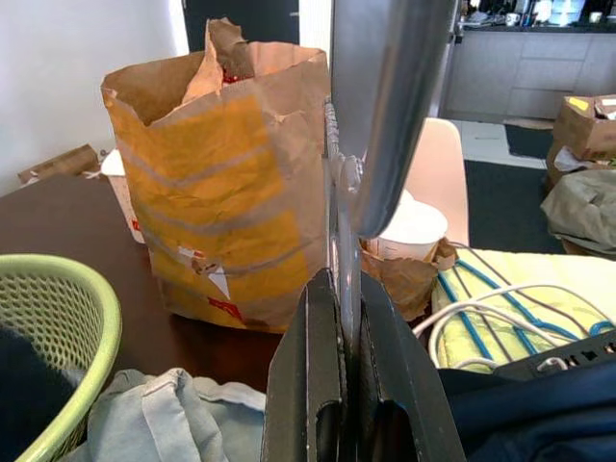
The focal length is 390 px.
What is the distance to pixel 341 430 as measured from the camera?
2.57 inches

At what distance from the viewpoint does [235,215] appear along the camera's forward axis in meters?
0.320

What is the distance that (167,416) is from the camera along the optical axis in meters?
0.264

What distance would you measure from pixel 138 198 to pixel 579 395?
35.2 centimetres

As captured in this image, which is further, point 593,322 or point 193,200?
point 593,322

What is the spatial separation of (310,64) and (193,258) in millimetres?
212

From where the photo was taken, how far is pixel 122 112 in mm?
287

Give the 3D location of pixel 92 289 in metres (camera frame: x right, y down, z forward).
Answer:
(-0.205, 0.059, 0.367)

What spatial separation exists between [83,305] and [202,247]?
0.146 m

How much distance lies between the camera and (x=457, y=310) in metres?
0.401

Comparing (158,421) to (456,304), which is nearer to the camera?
(158,421)

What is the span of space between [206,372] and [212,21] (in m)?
0.357

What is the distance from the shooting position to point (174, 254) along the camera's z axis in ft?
1.180

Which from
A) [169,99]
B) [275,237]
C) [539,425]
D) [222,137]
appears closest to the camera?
[539,425]

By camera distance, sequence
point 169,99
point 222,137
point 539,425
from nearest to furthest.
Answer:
1. point 539,425
2. point 222,137
3. point 169,99

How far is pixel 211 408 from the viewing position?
0.304 m

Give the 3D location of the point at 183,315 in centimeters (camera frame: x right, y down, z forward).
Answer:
(-14.4, 10.1, 44.4)

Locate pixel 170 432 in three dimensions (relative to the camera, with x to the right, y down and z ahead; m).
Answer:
(-0.093, 0.137, 0.258)

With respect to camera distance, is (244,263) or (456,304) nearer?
(244,263)

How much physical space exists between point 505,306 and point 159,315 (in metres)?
0.384

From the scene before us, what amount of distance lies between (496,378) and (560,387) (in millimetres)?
45

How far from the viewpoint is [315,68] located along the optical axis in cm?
38.0

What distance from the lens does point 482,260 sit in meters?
0.480
